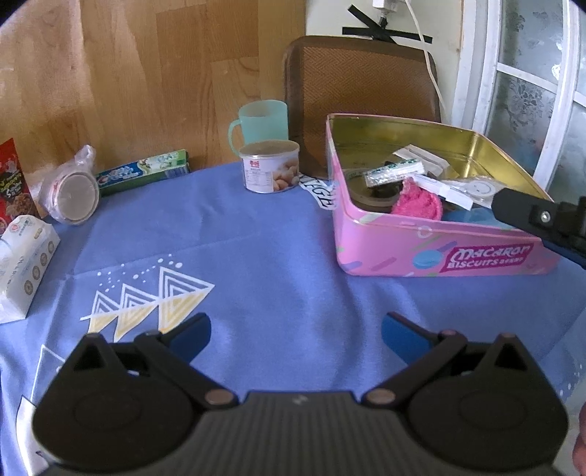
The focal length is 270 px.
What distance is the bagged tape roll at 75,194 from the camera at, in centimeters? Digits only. 30.7
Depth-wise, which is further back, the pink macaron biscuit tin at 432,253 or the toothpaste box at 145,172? toothpaste box
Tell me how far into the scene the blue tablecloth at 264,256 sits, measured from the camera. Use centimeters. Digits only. 26.3
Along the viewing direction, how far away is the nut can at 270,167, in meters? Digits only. 0.335
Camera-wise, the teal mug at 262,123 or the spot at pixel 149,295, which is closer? spot at pixel 149,295
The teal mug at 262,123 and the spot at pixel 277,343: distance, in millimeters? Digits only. 330
